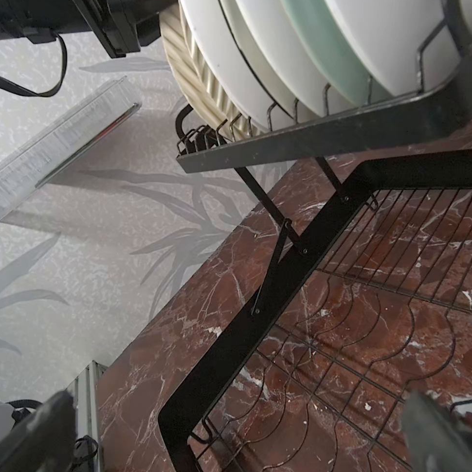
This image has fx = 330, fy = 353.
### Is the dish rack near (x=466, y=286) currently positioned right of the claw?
yes

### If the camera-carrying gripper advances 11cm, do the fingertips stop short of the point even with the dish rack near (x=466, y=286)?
yes

